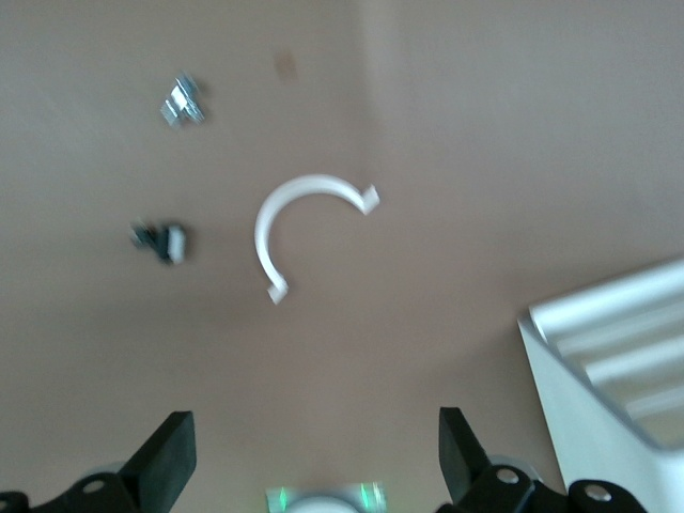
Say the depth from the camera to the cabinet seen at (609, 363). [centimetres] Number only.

45.3

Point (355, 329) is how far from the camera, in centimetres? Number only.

59.6

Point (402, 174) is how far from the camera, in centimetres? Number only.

54.1

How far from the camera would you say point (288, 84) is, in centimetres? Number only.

51.1

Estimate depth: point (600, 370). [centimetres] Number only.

45.2

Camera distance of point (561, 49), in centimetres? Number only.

50.6

